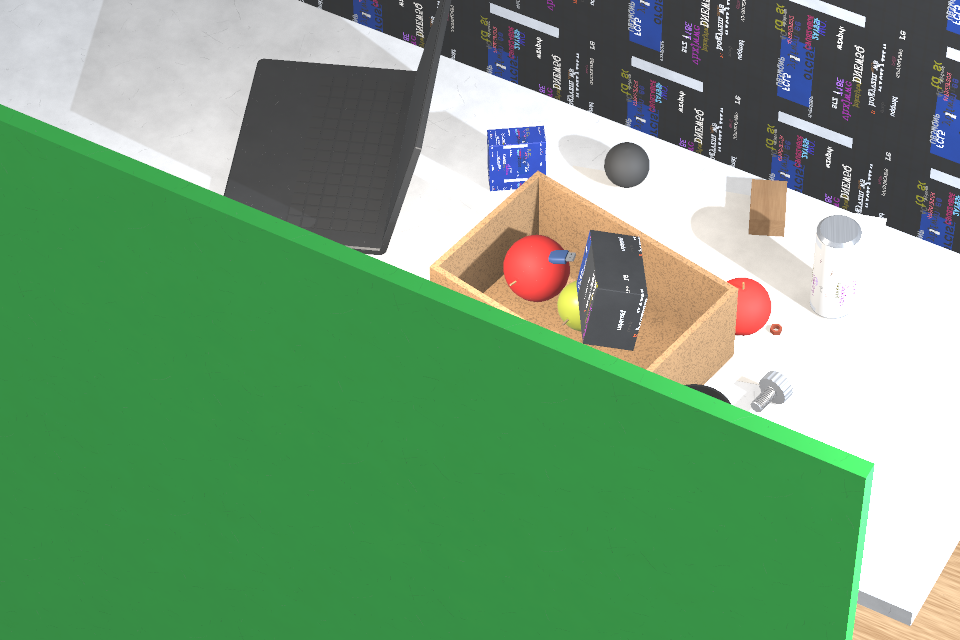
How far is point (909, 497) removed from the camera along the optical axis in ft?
11.733

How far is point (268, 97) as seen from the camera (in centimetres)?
399.8

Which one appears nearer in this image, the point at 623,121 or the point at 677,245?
the point at 677,245

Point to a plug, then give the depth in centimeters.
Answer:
(561,256), 370.5 centimeters

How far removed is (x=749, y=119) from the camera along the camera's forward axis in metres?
4.280

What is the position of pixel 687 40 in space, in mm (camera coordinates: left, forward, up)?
(-281, 4234, 378)

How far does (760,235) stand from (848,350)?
0.209 meters

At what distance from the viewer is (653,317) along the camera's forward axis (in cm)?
375.6

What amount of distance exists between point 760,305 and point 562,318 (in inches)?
9.25

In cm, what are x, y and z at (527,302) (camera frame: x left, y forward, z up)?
(-5.7, 377.5, 2.1)

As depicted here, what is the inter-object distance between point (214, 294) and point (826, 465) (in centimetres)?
71.0

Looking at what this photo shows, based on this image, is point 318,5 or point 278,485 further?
point 318,5

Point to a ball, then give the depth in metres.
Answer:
[626,164], 3.858 metres

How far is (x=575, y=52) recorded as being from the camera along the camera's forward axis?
4.367 m

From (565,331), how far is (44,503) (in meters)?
0.667

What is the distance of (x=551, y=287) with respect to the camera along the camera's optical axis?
372.8 cm

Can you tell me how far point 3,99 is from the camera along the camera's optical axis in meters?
4.020

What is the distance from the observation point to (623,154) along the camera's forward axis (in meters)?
3.862

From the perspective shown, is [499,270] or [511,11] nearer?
[499,270]
